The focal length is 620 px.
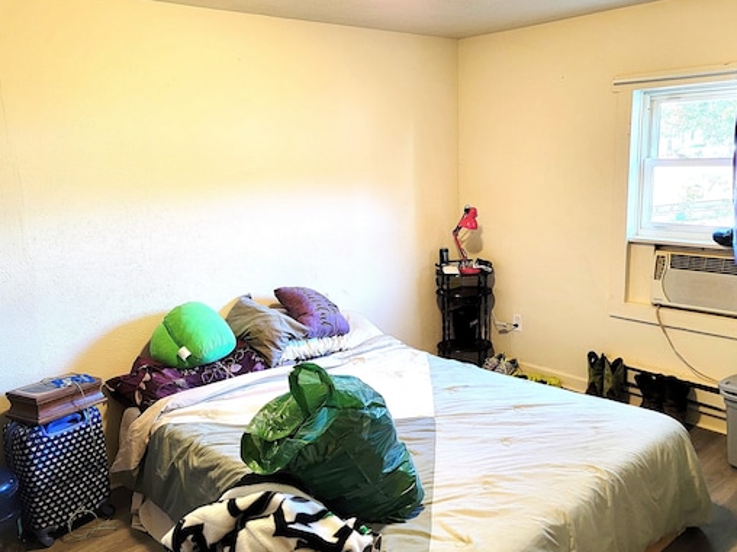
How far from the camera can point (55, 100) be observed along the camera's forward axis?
2.79 m

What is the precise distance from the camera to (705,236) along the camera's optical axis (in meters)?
3.52

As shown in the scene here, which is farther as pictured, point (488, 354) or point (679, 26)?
point (488, 354)

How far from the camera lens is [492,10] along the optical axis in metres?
3.48

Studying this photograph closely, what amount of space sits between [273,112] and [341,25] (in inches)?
28.7

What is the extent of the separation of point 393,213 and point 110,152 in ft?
6.14

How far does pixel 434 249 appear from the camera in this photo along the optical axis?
4.50 meters

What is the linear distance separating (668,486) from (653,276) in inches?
64.4

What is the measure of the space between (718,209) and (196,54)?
2962 mm

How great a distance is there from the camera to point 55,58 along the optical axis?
109 inches

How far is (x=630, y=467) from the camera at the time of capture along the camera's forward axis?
7.27ft

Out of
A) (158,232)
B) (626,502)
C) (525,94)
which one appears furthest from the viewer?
(525,94)

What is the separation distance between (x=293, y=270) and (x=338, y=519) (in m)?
2.23

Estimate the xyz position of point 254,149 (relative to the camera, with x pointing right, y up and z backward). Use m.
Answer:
(-0.64, 0.71, -3.49)

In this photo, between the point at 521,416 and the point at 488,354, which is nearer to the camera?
the point at 521,416

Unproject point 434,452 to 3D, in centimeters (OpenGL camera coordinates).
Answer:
(25, -66, -235)

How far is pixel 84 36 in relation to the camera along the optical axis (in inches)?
112

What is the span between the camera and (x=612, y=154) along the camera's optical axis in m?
3.73

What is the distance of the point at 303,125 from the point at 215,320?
51.6 inches

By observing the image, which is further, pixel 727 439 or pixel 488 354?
pixel 488 354

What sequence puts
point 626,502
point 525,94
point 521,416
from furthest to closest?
point 525,94, point 521,416, point 626,502

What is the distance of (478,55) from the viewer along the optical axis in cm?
432

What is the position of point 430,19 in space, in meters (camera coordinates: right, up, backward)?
(0.36, 1.52, -3.68)
